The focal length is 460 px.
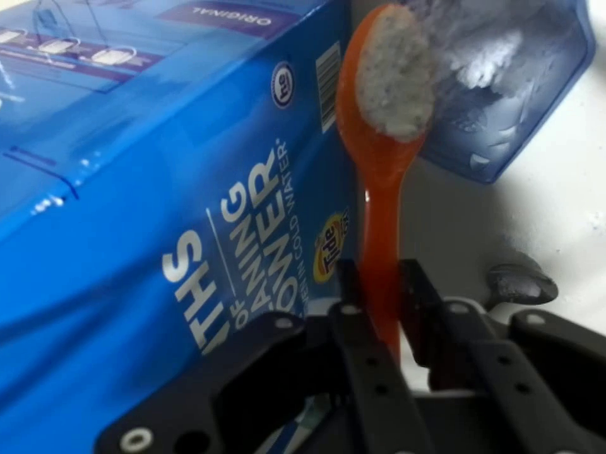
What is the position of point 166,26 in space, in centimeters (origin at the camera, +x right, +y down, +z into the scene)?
(-6.0, -8.9, 20.5)

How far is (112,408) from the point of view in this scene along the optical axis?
0.522 ft

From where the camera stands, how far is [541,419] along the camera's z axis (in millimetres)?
78

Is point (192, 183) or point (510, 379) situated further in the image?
point (192, 183)

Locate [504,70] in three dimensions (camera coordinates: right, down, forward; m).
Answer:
(0.092, -0.071, 0.213)

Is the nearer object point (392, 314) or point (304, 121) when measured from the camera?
point (392, 314)

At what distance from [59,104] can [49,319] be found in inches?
2.92

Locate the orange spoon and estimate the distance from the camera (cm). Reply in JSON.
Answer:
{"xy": [382, 202], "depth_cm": 16.0}

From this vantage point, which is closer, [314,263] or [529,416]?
[529,416]

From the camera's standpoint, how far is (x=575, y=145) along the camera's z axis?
0.757ft

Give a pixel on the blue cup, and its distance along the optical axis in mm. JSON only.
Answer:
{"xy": [521, 120], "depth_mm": 193}

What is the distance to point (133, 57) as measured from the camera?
18.2 cm

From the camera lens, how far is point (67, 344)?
137mm

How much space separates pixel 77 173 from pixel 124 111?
31mm

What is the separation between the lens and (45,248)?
123 millimetres

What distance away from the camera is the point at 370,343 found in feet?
0.34

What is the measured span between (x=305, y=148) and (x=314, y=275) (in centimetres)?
8.8

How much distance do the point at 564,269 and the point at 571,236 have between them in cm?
2.6

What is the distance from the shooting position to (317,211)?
10.43 inches
